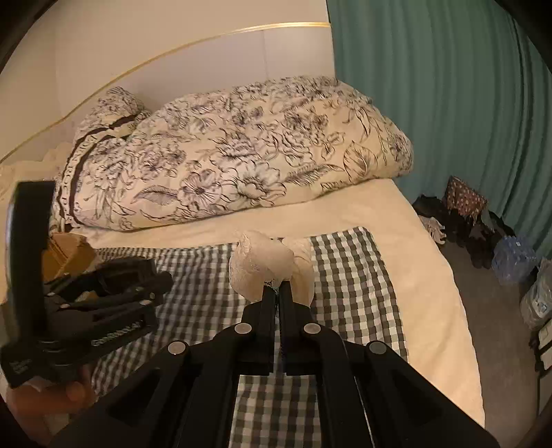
Operator: Could you estimate how far the white headboard at (230, 62) is from the camera? [inches]
Robot: about 31.7 inches
Operator: How far away does the teal curtain at (431, 103) sit from the point where this was shot? [inches]
Robot: about 32.6 inches
Operator: Which is the more faraway one, the spot at (414, 142) or the floral duvet at (224, 155)?
Robot: the spot at (414, 142)
Operator: Give me the range from the camera to the spot at (119, 127). [inches]
Robot: about 23.9 inches
